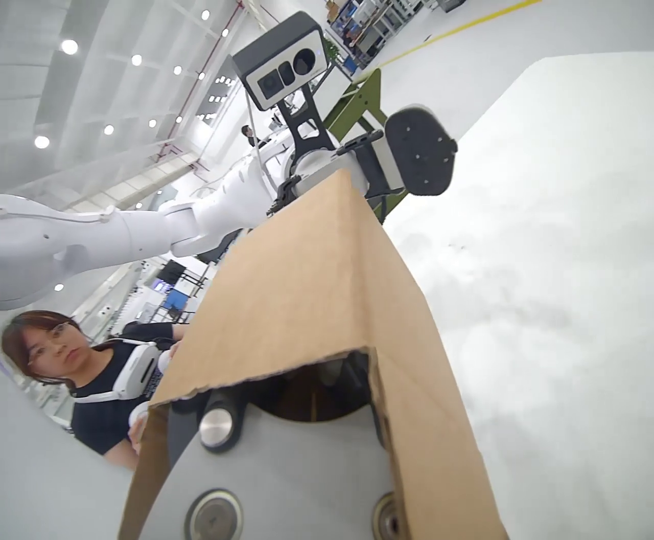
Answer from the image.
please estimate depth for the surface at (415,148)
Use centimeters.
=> It's 15 cm away.
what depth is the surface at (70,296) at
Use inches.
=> Roughly 137 in.
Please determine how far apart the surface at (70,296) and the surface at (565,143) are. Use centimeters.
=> It comes to 520 cm.
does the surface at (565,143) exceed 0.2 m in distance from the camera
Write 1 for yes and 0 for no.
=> 1
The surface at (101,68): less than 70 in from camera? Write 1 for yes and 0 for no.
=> 0
